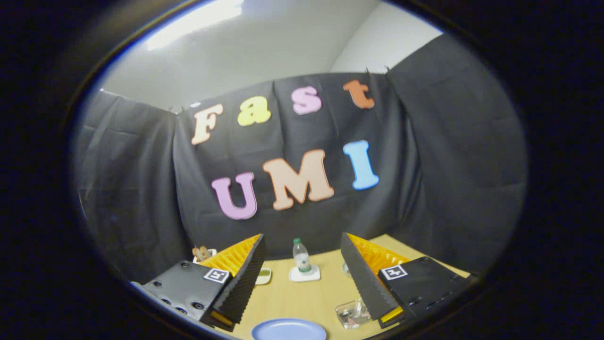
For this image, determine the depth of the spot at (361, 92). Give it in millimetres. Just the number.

876

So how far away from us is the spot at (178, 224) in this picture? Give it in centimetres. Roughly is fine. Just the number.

82

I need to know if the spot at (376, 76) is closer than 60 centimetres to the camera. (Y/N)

N

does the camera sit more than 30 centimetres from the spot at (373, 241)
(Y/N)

Y

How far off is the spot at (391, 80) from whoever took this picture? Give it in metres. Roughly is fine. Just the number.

0.81

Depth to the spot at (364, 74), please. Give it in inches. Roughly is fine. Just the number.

35

